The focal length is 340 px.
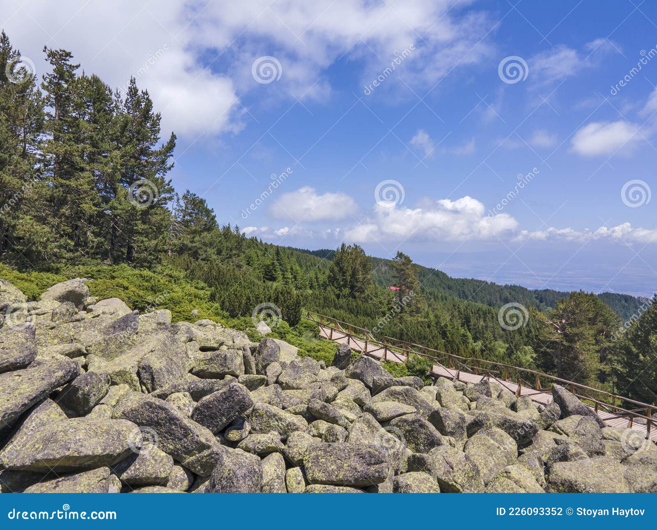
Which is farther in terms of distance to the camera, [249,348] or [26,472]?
[249,348]

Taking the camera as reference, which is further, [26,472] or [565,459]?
[565,459]

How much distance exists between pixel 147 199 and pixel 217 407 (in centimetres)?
2550

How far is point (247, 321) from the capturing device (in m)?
15.0

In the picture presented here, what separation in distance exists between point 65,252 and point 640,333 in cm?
5224

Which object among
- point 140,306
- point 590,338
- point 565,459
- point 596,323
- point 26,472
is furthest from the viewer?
point 596,323

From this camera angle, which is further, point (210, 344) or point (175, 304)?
point (175, 304)

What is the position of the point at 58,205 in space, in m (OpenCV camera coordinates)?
(-17.91, -3.94, 22.45)

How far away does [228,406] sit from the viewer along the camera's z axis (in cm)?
599

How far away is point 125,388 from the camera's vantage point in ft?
21.2

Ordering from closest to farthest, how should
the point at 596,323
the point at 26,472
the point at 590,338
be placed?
the point at 26,472 < the point at 590,338 < the point at 596,323

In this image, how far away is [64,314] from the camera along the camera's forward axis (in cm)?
939

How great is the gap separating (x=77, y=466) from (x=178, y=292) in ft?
41.0

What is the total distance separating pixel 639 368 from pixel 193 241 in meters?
49.3

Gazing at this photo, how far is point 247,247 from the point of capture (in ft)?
188

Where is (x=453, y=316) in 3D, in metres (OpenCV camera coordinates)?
(25.79, 10.72, 69.81)

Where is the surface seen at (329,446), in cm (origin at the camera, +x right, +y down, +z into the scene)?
(1, 307, 573)

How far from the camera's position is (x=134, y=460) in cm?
495

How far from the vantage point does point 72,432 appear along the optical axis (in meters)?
4.53

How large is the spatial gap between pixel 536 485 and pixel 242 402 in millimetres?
5744

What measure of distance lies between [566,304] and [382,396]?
120ft

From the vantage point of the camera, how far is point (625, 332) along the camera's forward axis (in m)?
41.8

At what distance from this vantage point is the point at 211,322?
42.3 feet
